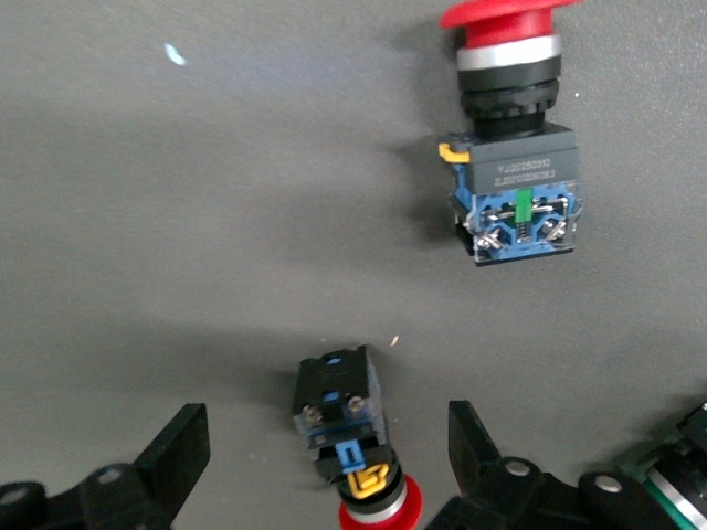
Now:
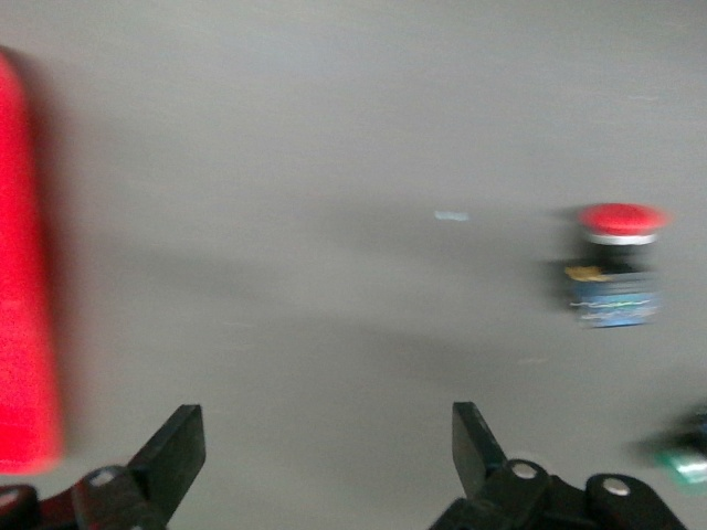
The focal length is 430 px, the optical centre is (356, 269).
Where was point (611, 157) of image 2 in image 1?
out of view
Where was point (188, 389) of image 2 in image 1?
out of view
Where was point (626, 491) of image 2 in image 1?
on the gripper
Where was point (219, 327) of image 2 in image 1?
out of view
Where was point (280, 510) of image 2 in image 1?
out of view
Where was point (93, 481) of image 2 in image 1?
on the gripper
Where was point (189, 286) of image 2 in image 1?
out of view
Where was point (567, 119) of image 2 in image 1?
out of view
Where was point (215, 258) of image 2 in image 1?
out of view
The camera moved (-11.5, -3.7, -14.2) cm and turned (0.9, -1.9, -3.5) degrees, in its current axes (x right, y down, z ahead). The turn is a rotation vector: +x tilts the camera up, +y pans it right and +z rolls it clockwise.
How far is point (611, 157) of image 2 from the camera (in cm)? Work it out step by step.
Same point in image 1: out of view, so can't triangulate
Depth ≈ 27.1 cm
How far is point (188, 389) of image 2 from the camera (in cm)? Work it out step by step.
Same point in image 1: out of view, so can't triangulate
Depth ≈ 34.6 cm
